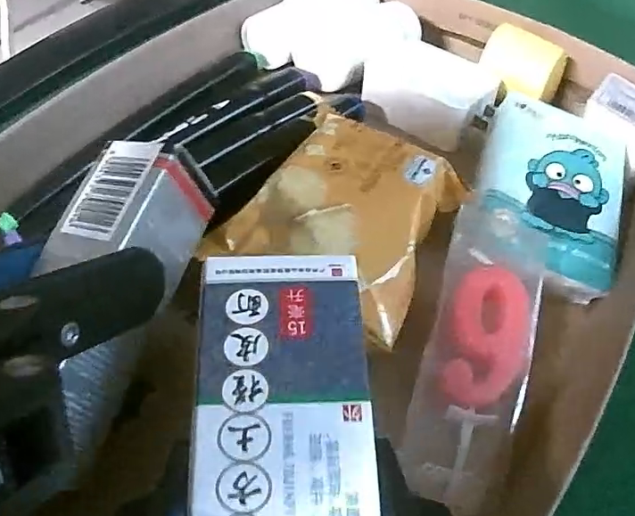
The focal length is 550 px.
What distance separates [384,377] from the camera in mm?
148

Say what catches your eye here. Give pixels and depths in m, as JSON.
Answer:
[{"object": "crinkled yellow packet", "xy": [342, 199], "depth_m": 0.155}, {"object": "blue-and-white box", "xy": [283, 430], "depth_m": 0.097}, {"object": "blue cartoon creature", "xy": [565, 181], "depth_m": 0.177}, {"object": "silver box", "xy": [118, 234], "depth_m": 0.126}]

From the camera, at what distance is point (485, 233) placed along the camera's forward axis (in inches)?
6.33

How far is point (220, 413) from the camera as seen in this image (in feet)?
0.323

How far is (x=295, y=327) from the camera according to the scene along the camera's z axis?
110mm

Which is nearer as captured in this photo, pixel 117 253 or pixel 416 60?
pixel 117 253

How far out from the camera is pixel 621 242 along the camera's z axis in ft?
0.582

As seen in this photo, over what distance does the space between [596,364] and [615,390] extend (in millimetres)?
34

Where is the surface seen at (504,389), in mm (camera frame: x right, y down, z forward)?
(49, 33, 135)

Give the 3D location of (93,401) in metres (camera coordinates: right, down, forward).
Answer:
(-0.052, 0.032, 0.117)

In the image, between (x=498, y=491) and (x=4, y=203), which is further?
(x=4, y=203)

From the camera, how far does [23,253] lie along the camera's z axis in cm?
12.6

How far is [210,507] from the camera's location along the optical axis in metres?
0.088

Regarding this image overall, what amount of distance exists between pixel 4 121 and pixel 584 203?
0.259 metres

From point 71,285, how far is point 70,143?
0.120m

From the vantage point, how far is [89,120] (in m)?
0.199

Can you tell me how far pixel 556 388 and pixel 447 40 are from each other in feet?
0.639

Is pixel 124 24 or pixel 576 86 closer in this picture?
pixel 576 86
